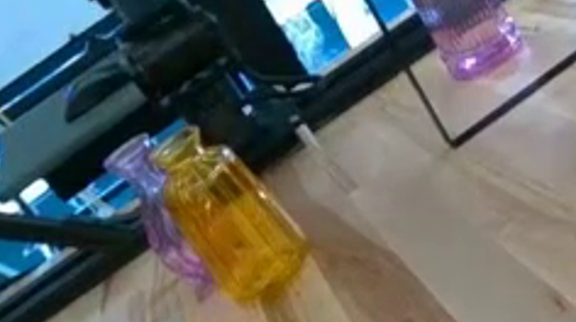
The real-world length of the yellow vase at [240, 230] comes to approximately 4.6 inches.
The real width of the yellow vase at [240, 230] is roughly 2.3 inches.
